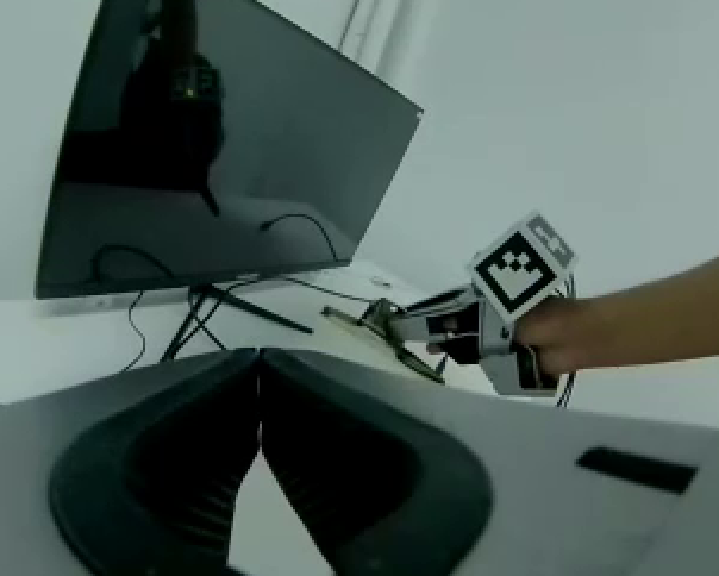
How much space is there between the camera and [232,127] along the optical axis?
1.123 ft

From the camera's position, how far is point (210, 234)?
424 mm

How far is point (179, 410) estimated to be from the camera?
0.238 ft

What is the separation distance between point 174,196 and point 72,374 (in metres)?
0.253

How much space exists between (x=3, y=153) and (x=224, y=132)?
0.317 metres

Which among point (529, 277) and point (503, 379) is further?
point (503, 379)

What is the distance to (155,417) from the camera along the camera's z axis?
66 millimetres

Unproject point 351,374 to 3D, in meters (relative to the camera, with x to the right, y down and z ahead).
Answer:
(-0.002, 0.023, 0.100)

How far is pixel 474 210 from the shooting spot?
3.441 ft

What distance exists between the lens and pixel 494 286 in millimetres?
331

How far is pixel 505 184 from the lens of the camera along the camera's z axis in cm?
99.6

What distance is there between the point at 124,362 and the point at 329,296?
51.6 centimetres

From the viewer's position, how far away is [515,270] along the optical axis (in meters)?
0.322

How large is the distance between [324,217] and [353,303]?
1.057 feet

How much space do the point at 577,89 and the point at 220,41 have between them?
3.241 feet

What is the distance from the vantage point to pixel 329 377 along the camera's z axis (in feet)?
0.317

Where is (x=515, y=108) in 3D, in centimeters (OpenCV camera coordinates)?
(46.0, -46.6, 92.5)

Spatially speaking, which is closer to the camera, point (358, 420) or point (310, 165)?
point (358, 420)

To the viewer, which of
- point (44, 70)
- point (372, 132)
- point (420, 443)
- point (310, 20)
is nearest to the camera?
point (420, 443)

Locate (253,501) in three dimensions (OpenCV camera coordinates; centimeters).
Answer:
(-9.8, 23.1, 36.8)

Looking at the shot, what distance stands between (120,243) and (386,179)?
523 mm

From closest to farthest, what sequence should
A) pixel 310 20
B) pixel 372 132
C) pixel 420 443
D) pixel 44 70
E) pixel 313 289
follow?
pixel 420 443 < pixel 44 70 < pixel 372 132 < pixel 310 20 < pixel 313 289
